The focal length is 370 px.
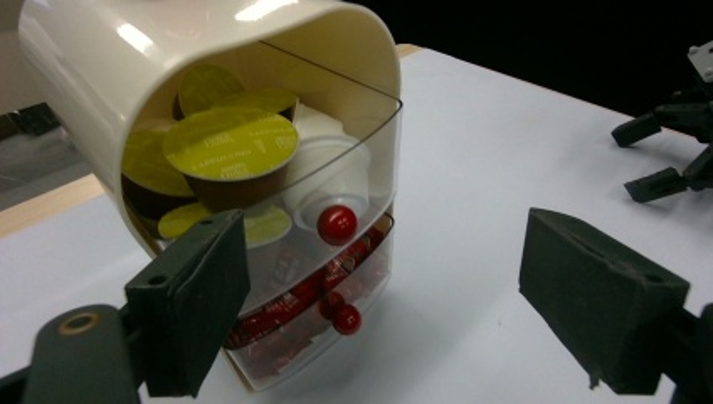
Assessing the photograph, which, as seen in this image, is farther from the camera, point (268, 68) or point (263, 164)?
point (268, 68)

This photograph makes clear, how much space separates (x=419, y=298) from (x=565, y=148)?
26.8cm

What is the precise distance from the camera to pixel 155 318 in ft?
0.21

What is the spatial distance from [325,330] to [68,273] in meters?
0.24

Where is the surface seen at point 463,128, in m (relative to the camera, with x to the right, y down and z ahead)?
(0.134, -0.090, 0.451)

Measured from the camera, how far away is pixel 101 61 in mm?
118

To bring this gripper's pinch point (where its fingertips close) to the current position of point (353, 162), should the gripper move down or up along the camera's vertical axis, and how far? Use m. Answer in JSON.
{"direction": "up", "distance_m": 0.024}

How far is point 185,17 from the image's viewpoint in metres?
0.12

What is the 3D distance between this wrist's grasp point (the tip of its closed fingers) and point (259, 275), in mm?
68

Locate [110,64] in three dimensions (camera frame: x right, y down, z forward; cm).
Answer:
(-7.8, -4.3, 11.5)

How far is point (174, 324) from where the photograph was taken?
64 millimetres

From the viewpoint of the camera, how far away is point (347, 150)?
164mm

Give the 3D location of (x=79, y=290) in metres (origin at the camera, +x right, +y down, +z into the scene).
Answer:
(-0.227, 0.074, 0.298)

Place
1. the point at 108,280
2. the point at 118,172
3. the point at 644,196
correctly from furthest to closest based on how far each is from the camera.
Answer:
1. the point at 644,196
2. the point at 108,280
3. the point at 118,172

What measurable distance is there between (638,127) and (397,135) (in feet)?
1.16

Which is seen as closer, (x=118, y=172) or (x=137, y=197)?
(x=118, y=172)

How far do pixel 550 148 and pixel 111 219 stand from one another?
0.47m

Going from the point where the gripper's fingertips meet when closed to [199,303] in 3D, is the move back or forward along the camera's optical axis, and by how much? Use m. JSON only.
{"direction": "back", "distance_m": 0.040}

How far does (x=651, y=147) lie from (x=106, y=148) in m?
0.51

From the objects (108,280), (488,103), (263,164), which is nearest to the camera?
(263,164)

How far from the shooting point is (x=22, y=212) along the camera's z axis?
39.0cm

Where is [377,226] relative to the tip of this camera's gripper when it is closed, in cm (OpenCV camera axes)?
(0.3, 0.9, 11.5)

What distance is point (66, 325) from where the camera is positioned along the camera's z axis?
0.06 meters

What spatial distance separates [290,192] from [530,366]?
0.21 m

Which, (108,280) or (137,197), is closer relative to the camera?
(137,197)

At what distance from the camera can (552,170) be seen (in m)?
0.39

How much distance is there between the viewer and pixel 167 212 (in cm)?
16.5
